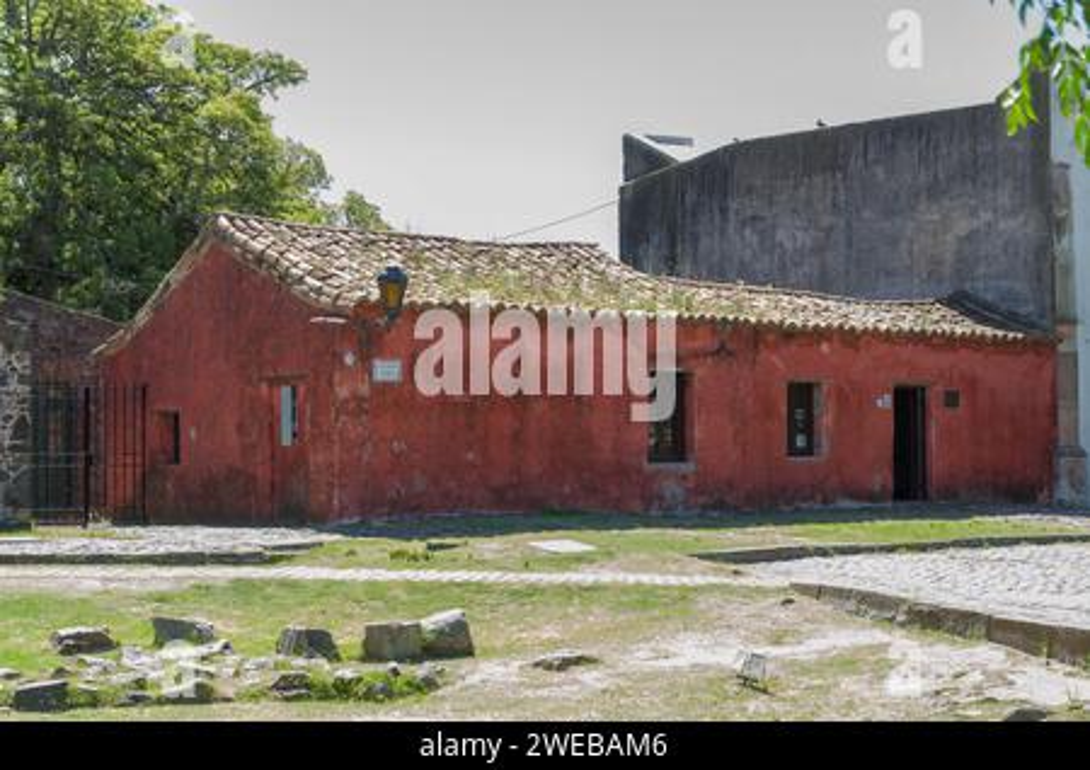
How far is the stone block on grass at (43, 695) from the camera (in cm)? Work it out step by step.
Opposite edges: (12, 696), (69, 695)
Physical size ≈ 29.9 cm
Size in pixels = √((69 − 12)² + (696 − 695)²) = 57 px
Focal length ≈ 1370 px
Depth = focal length × physical size / size in pixels = 1370 × 29.9 / 57 = 718.6 cm
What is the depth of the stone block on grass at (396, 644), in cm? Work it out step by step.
Opposite edges: (361, 642), (424, 642)
Physical size ≈ 39.4 cm
Size in pixels = 424 − 361 = 63 px
Depth = focal length × physical size / size in pixels = 1370 × 39.4 / 63 = 856.8 cm
